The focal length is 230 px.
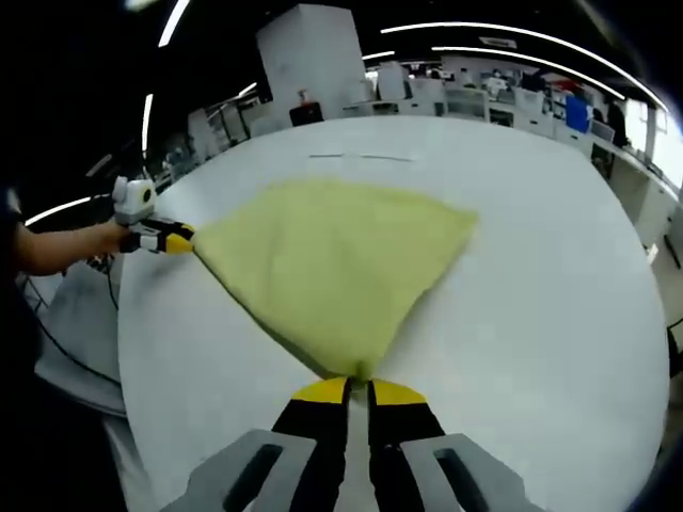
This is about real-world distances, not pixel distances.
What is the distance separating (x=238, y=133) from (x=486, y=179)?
6.08 metres

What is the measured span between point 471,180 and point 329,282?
0.837 ft

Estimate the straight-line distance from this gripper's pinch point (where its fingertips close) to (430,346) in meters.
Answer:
0.04

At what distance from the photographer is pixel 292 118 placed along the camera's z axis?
7.623 feet

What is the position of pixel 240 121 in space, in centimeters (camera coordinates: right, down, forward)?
(-278.8, -377.9, 412.9)

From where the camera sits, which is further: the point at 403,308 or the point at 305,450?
the point at 403,308

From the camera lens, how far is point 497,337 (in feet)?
0.40

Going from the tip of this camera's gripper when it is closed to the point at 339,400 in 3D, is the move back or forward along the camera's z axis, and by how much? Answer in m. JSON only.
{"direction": "back", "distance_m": 0.045}

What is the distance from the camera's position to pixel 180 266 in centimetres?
27.0

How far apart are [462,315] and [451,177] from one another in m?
0.23

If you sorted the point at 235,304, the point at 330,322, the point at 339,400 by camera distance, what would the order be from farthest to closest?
the point at 235,304
the point at 330,322
the point at 339,400

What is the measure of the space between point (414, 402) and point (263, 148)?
107.7 centimetres

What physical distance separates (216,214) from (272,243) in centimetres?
25.1

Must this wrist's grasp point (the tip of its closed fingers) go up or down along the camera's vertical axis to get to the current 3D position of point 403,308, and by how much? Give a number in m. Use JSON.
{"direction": "up", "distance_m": 0.033}

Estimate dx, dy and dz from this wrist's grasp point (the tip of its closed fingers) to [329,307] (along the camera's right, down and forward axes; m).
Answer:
(-0.027, -0.033, 0.021)

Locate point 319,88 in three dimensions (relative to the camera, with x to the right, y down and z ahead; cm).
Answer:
(-42.4, -231.6, 209.0)

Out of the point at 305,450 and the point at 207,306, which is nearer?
the point at 305,450

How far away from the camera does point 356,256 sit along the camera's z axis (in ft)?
0.57

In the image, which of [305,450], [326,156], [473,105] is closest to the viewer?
[305,450]

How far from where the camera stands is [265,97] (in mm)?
2501

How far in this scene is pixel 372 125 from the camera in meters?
0.70

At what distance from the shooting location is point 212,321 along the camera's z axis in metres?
0.18

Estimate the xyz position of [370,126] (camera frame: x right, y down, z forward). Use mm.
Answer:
(61, -531, 688)

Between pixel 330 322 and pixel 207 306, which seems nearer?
pixel 330 322

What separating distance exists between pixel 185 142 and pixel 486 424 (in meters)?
6.23

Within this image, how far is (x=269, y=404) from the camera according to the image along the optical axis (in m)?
0.12

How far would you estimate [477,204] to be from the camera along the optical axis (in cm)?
22.9
